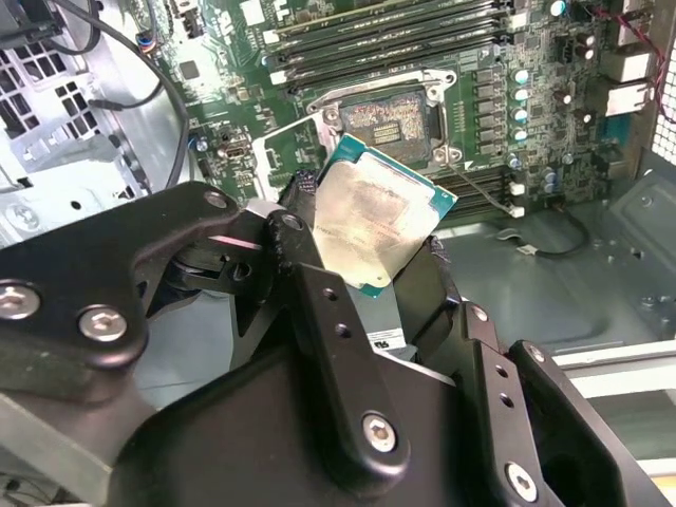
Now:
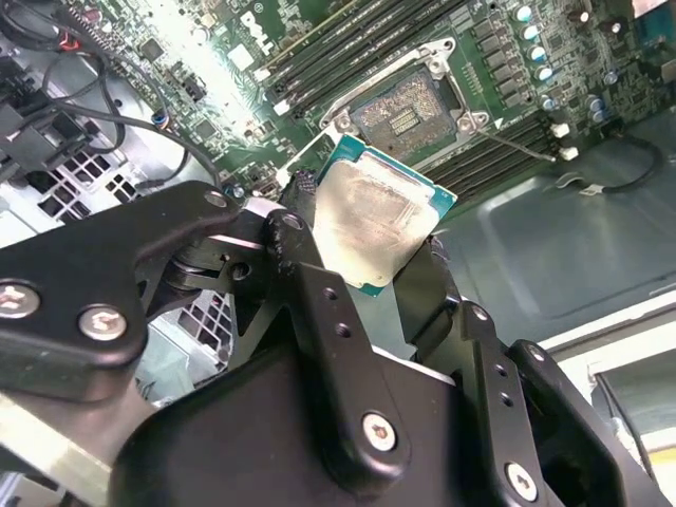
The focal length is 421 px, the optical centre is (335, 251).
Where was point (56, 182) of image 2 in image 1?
[1, 65]
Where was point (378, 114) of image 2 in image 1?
[366, 118]
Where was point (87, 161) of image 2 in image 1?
[41, 54]
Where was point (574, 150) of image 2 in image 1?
[521, 210]
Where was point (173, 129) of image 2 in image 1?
[154, 57]
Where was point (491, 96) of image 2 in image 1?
[470, 138]
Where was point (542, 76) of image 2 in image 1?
[517, 137]
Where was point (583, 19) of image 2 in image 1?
[565, 101]
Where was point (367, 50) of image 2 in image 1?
[376, 54]
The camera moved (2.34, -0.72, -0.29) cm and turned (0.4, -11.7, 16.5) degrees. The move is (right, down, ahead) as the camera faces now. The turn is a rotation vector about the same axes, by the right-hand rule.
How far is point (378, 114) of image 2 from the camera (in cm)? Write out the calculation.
Match in image 1: (366, 118)
Lens distortion: small
Corrected for the turn = (366, 118) rotated by (-0.4, 11.7, -16.5) degrees = (413, 102)
Parallax in x = 413 − 378 = 35 px
Pixels from centre = 413 − 335 = 78 px
Depth = (focal length × move right − pixels from centre × move ahead) / parallax = (421 × 2.34 − 78 × (-0.29)) / 35 = (985.14 − (-22.62)) / 35 = 1007.76 / 35 = 28.8 cm
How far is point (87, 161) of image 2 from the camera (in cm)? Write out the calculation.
Match in image 1: (41, 54)
Lens distortion: small
Corrected for the turn = (41, 54) rotated by (-0.4, 11.7, -16.5) degrees = (118, 150)
Parallax in x = 118 − 87 = 31 px
Pixels from centre = 118 − 335 = -217 px
Depth = (focal length × move right − pixels from centre × move ahead) / parallax = (421 × 2.34 − (-217) × (-0.29)) / 31 = (985.14 − 62.93) / 31 = 922.21 / 31 = 29.7 cm
